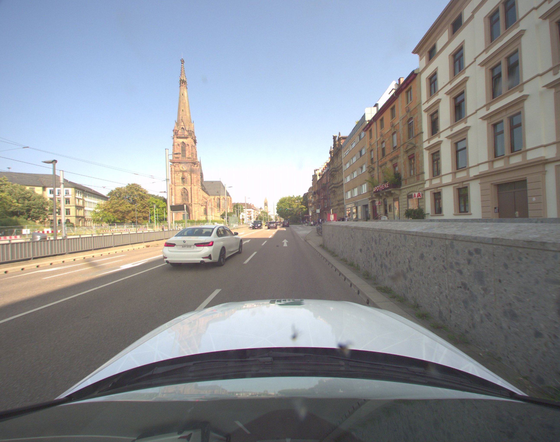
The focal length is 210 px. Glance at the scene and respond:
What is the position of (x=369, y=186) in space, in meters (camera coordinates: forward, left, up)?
(29.54, -12.13, 4.64)

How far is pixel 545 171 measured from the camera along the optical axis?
34.8 feet

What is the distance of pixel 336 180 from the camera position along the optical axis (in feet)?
171

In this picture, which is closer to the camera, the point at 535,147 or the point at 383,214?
the point at 535,147

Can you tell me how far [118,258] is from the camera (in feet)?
35.3

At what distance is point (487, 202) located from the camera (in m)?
13.5

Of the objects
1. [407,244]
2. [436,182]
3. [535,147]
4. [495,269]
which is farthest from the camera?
[436,182]

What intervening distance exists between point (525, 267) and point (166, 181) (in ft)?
76.6

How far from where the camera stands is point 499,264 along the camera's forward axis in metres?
2.01

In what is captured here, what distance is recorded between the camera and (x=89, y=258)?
11136 millimetres

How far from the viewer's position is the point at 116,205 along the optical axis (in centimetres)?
7934

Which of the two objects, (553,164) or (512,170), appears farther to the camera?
(512,170)

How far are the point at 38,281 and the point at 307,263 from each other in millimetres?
8300

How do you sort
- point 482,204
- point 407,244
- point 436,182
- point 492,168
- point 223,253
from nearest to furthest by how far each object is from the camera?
point 407,244 → point 223,253 → point 492,168 → point 482,204 → point 436,182

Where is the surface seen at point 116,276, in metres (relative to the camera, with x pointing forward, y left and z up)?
(6.27, 5.02, -1.67)

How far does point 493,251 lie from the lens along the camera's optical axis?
207cm

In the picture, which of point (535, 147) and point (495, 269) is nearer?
point (495, 269)

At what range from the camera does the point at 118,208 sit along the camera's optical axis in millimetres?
78588

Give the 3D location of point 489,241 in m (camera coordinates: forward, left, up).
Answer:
(2.12, -2.07, -0.22)

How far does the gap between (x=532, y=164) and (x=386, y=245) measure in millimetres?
13186

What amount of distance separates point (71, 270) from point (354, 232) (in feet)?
34.1

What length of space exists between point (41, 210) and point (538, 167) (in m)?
109

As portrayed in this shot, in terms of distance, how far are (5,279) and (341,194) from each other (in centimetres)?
4801
